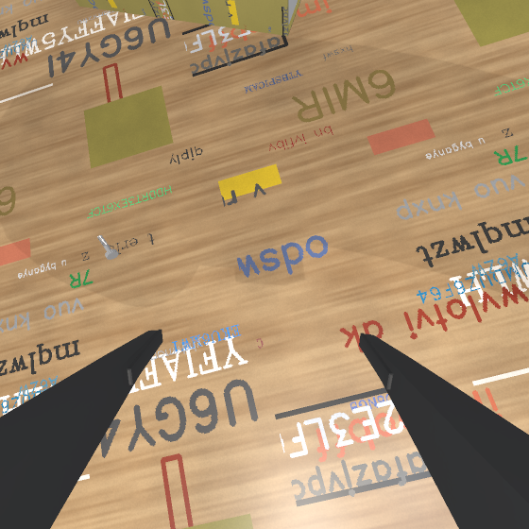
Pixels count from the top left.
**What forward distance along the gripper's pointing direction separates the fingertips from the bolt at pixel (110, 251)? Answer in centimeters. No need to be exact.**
around 7 cm

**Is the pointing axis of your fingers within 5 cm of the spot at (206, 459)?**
no

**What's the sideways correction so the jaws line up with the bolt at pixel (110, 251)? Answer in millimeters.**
93 mm left

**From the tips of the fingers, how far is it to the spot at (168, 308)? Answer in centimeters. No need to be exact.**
around 8 cm

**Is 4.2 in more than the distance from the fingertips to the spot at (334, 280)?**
yes

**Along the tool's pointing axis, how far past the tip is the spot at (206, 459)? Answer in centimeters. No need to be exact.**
around 2 cm

